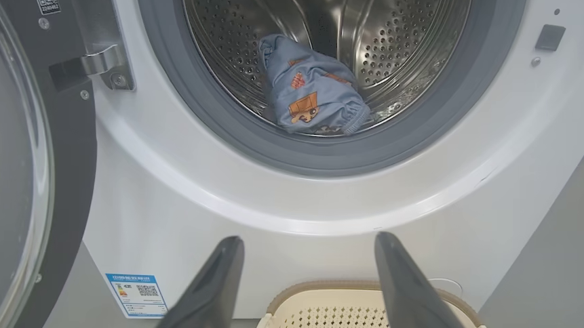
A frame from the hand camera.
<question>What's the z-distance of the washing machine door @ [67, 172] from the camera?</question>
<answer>roughly 26.0 cm</answer>
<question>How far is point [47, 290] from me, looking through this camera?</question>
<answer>roughly 26.1 cm</answer>
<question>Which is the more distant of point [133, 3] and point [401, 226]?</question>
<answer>point [401, 226]</answer>
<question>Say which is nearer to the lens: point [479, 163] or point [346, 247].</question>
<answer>point [479, 163]</answer>
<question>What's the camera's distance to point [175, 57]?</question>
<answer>roughly 29.7 cm</answer>
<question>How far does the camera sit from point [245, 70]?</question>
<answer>roughly 40.7 cm</answer>
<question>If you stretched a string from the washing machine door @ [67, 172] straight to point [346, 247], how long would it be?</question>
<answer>roughly 29.6 cm</answer>
